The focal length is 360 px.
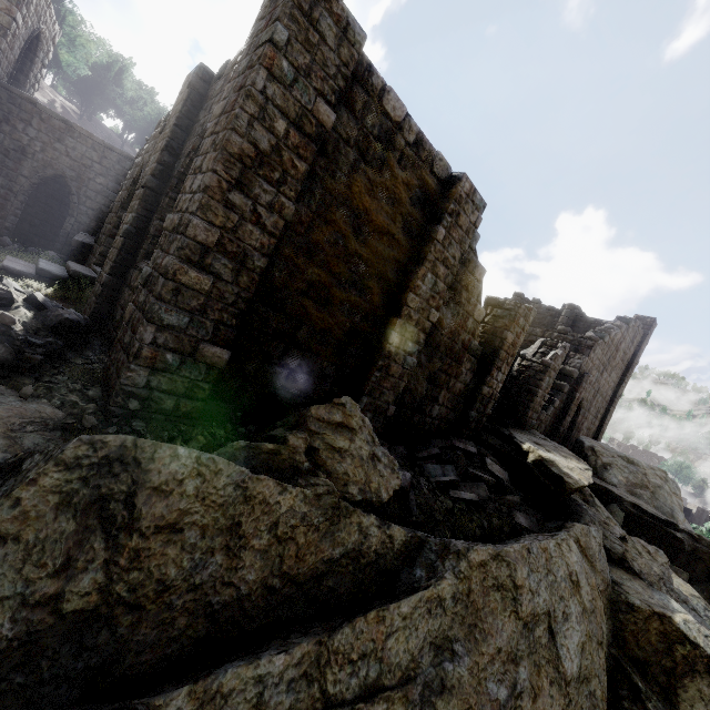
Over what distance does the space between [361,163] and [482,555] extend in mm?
7258

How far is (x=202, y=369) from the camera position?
5777mm

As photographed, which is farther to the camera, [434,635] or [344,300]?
[344,300]

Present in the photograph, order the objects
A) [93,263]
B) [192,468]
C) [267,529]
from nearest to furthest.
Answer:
[192,468] < [267,529] < [93,263]

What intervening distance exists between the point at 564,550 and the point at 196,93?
13233mm

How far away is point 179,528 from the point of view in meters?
3.95

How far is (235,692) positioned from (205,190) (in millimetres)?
5977

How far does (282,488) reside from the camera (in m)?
4.75

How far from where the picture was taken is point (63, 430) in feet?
15.6

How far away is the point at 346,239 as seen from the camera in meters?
7.05

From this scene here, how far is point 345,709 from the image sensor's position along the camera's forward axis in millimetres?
3920

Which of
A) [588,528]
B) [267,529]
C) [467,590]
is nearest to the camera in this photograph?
[267,529]

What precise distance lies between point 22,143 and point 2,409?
17.7 m

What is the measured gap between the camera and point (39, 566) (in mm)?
3285

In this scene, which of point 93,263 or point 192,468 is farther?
point 93,263

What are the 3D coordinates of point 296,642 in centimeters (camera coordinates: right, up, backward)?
(-66, -328, -405)

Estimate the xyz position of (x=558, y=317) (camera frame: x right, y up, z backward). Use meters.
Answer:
(17.03, 3.11, -29.70)

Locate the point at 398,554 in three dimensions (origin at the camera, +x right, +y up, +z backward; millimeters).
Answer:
(697, -3168, -5648)

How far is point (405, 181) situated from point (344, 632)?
7.84 meters

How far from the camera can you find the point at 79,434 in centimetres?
483

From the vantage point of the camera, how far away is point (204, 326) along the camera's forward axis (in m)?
5.60

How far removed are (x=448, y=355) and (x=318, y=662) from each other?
8.08 m

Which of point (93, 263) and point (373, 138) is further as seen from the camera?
point (93, 263)
